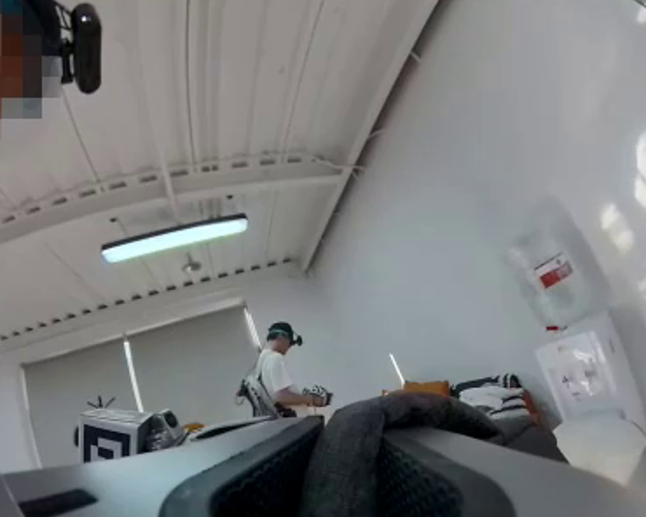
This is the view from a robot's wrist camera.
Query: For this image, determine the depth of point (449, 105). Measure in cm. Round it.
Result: ~138 centimeters
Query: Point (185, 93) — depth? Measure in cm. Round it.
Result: ~137 centimeters
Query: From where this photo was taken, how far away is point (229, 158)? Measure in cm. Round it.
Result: ~192 centimeters
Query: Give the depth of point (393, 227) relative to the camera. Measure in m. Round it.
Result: ~2.06 meters
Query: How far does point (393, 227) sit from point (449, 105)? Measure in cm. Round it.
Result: ~98 centimeters
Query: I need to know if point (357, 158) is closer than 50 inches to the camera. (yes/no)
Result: no
